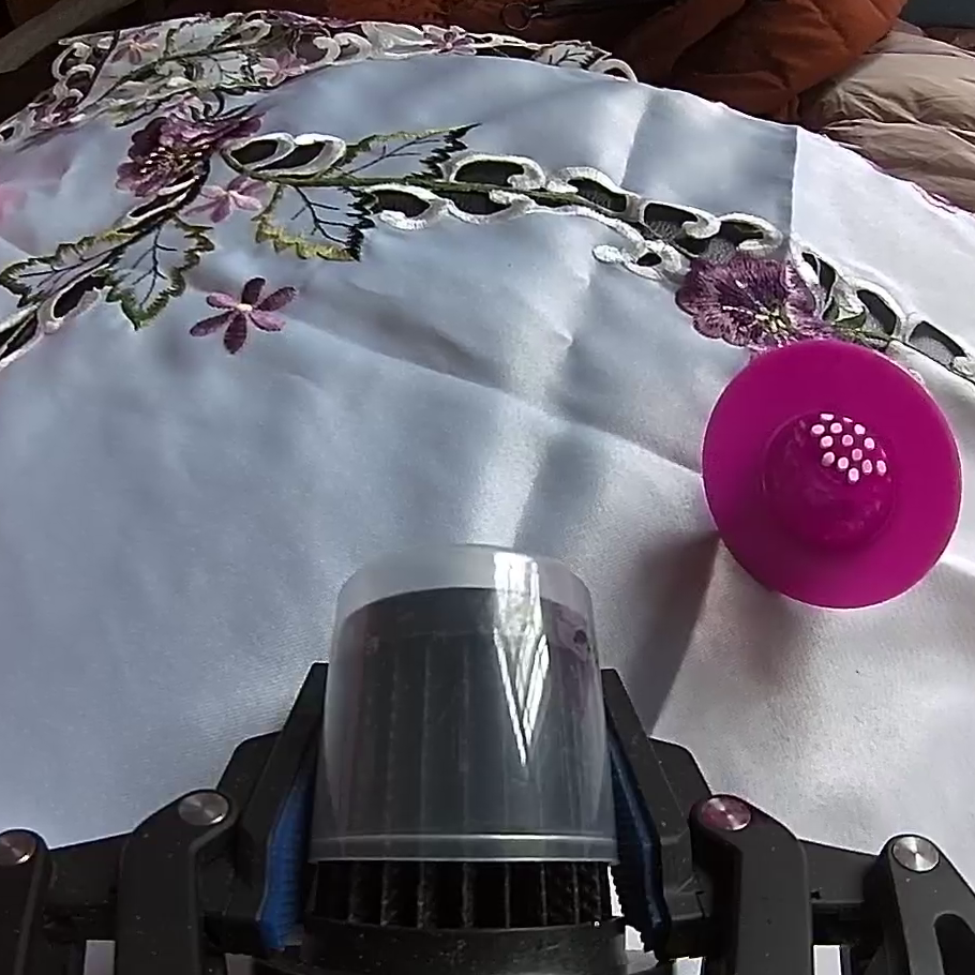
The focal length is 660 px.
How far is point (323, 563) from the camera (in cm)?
13.3
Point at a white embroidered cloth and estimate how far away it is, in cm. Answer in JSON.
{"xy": [468, 303], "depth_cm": 16.8}
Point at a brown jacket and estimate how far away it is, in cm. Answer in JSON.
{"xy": [754, 3], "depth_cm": 32.6}
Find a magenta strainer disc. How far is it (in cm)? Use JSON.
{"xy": [831, 463], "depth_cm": 11.5}
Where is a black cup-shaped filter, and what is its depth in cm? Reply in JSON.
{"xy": [463, 704], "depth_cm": 8.0}
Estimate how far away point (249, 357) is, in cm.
15.8
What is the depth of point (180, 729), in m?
0.114
